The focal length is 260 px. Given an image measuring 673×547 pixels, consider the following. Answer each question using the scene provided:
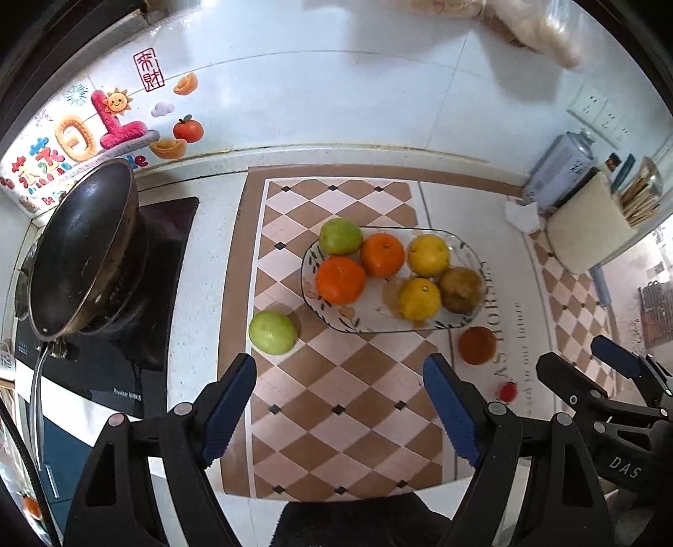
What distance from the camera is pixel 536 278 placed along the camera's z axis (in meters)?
0.392

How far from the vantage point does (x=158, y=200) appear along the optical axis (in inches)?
16.36

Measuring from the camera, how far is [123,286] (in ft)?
0.896

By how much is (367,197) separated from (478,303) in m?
0.253

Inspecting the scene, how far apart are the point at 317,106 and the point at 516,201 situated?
0.461m

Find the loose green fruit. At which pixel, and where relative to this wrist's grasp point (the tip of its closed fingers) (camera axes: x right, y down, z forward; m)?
(272,331), offset (-0.076, 0.018, 0.158)

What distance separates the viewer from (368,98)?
327 mm

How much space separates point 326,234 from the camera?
32.7cm

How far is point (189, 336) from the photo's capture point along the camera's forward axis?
328 mm

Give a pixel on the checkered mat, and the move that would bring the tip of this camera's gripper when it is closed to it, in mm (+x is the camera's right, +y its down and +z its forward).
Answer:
[336, 420], offset (-2, 139, 170)

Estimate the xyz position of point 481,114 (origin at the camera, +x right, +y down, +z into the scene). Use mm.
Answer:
(252, -303, 330)

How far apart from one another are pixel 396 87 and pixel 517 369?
1.590 ft

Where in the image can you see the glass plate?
(327, 311)

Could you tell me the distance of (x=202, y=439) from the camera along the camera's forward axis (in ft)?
0.205

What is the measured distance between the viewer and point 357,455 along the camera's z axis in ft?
0.930

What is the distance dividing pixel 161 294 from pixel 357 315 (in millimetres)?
310

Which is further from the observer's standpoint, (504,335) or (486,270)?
(486,270)

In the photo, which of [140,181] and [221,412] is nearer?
[221,412]

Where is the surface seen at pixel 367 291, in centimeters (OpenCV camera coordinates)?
(4.1, 0.8, 35.9)

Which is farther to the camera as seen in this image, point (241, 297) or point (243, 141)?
point (243, 141)
